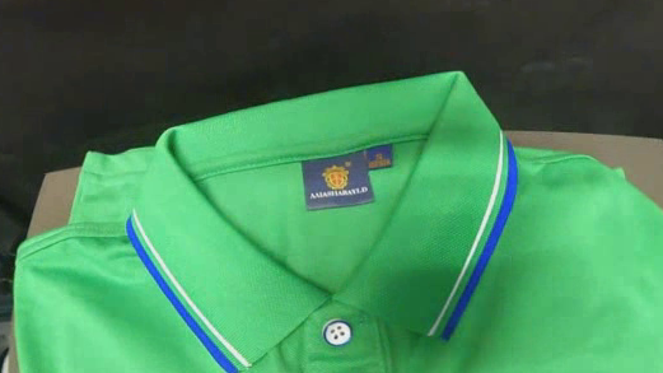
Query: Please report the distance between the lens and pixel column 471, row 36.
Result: 561 millimeters
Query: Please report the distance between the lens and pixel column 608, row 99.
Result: 685 millimeters
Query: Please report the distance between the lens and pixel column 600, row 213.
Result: 150 millimeters
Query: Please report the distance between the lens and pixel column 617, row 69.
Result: 603 millimeters
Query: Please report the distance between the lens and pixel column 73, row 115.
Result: 595 millimeters
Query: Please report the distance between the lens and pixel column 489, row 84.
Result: 660 millimeters
